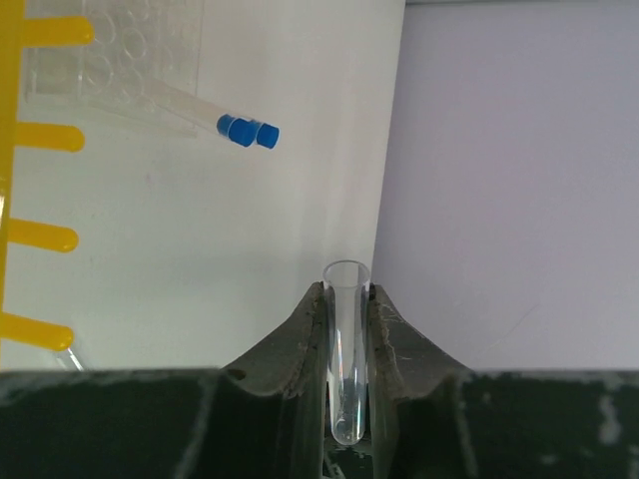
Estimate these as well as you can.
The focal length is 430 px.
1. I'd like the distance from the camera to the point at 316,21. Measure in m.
0.459 m
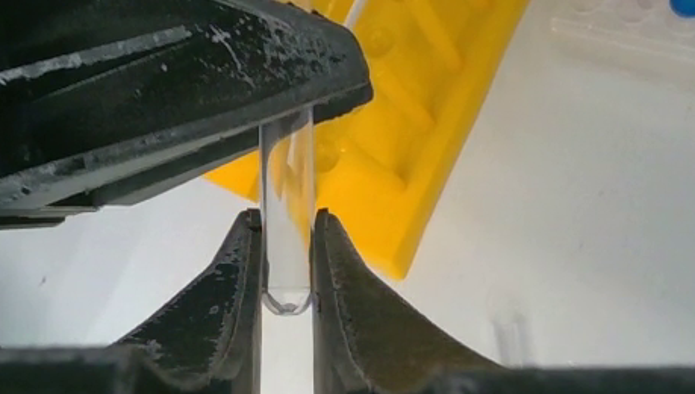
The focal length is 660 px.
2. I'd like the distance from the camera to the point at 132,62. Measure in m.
0.140 m
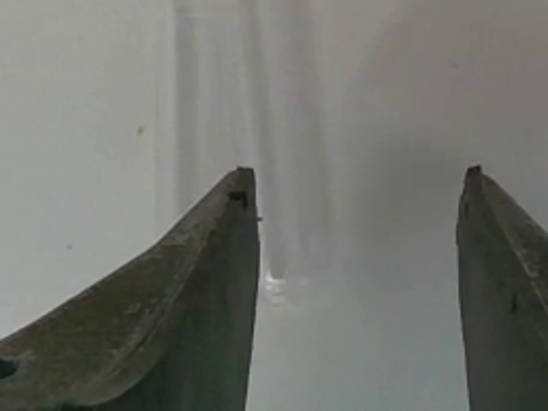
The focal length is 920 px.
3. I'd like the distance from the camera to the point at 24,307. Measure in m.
0.187 m
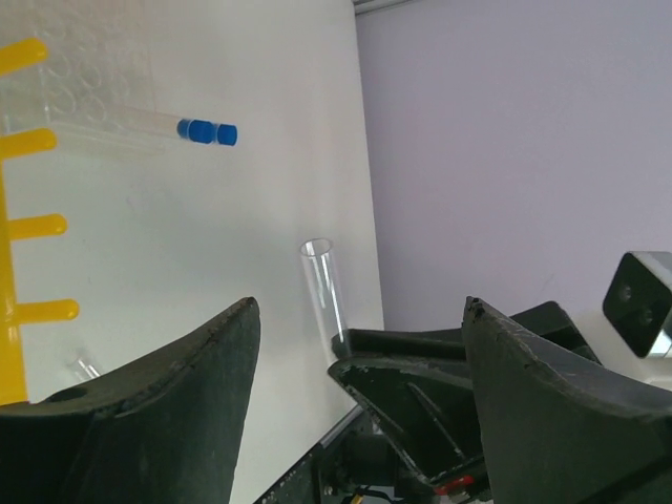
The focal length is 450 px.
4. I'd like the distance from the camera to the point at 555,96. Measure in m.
0.771 m
